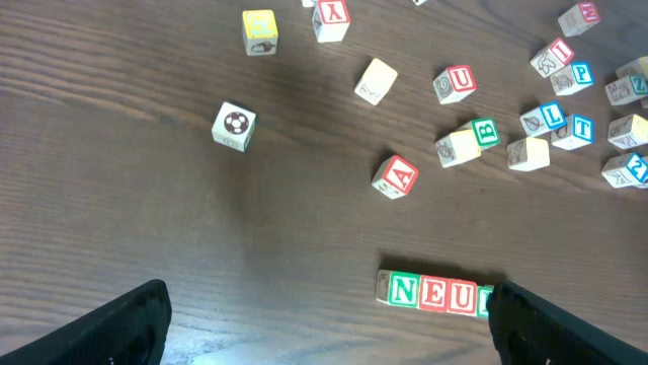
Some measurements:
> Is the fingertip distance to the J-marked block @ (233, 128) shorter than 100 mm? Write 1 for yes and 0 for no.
0
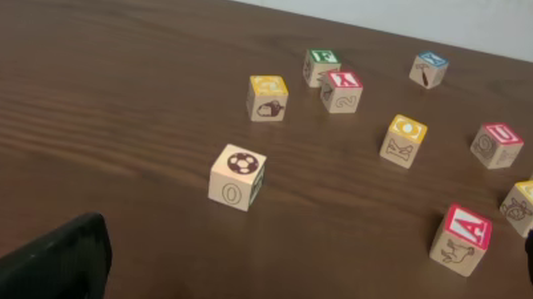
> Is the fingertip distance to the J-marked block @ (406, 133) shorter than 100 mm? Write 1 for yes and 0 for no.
0
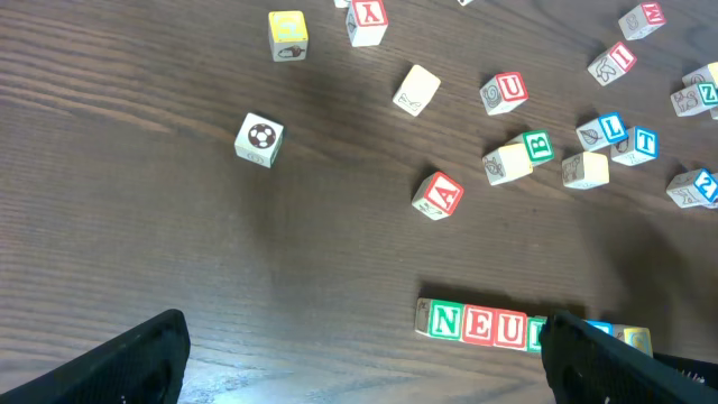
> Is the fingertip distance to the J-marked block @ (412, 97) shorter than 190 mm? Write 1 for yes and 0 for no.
0
